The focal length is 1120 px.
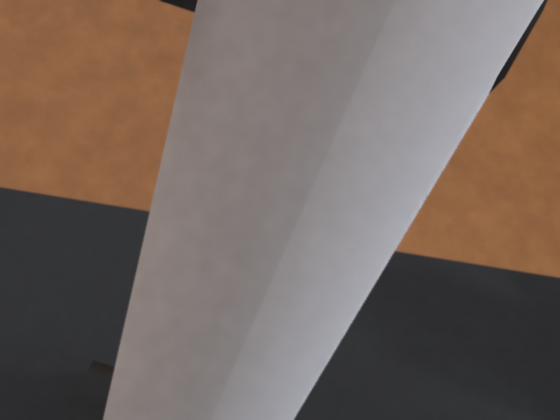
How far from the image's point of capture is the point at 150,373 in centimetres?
40.0

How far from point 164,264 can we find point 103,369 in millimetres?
240

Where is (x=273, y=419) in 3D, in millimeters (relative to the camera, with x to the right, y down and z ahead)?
(-2, 78, 414)

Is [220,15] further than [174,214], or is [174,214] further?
[174,214]

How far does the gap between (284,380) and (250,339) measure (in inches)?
1.48

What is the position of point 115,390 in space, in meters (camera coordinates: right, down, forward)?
(-0.067, 0.073, 0.453)

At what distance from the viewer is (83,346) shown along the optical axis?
0.70 m

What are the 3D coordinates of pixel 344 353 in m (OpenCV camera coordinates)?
(0.042, 0.094, 0.725)

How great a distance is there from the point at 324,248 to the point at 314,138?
0.05 meters

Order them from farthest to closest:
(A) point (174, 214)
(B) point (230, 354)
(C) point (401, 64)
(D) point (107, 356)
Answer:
(D) point (107, 356) → (B) point (230, 354) → (A) point (174, 214) → (C) point (401, 64)

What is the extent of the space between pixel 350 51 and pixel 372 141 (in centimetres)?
3.1

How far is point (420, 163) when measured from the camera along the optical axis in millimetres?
277

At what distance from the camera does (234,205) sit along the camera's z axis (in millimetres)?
293

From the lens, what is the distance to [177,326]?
1.185 ft

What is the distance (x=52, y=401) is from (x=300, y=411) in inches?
6.05

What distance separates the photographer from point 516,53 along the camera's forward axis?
0.26 meters

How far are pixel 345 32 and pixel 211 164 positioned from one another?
72mm

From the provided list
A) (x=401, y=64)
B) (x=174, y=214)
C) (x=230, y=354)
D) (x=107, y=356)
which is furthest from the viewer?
(x=107, y=356)

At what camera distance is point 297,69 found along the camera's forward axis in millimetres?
245

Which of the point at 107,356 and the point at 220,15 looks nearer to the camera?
the point at 220,15

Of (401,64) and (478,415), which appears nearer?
(401,64)

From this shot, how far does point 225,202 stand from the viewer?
296 millimetres

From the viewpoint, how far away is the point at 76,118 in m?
1.82
